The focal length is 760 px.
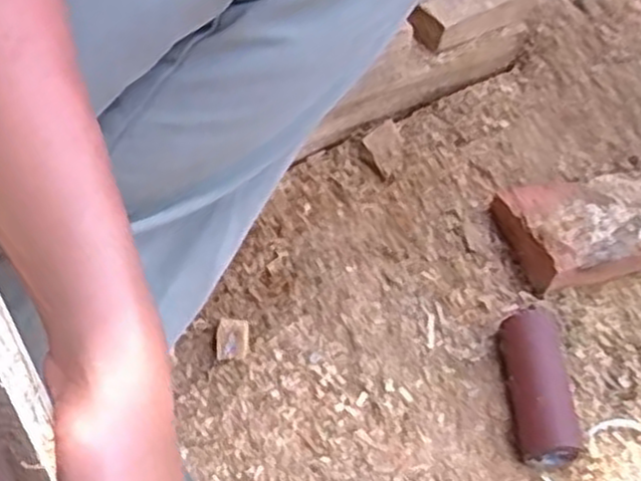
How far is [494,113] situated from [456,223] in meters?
0.120

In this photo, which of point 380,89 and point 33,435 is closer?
point 33,435

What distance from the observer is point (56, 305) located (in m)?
0.271

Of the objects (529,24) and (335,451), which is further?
(529,24)

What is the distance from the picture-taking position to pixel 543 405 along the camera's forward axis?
0.569m

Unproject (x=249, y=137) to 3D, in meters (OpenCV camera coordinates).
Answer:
(-0.036, -0.050, 0.377)

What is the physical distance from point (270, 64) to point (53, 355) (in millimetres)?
159

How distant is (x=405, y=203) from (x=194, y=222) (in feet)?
1.014

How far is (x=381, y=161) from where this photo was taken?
67.6cm

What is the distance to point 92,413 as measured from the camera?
0.857 feet

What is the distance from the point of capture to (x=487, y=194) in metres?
0.698

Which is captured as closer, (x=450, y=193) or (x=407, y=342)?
(x=407, y=342)

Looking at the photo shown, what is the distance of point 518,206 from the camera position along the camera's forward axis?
667 millimetres

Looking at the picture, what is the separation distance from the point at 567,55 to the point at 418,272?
28.5cm

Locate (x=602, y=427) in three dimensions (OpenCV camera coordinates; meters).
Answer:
(0.191, 0.132, 0.575)

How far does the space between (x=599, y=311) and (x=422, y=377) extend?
15.0 centimetres

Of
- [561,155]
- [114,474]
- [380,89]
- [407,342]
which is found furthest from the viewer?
[561,155]

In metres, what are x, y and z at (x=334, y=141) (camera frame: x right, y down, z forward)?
(0.009, -0.085, 0.687)

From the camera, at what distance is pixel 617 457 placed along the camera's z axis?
569 mm

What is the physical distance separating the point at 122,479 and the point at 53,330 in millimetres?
64

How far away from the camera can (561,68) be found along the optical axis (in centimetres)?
78.2

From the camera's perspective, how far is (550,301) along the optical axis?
2.074ft

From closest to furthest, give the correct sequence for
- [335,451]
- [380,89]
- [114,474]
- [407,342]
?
1. [114,474]
2. [335,451]
3. [407,342]
4. [380,89]
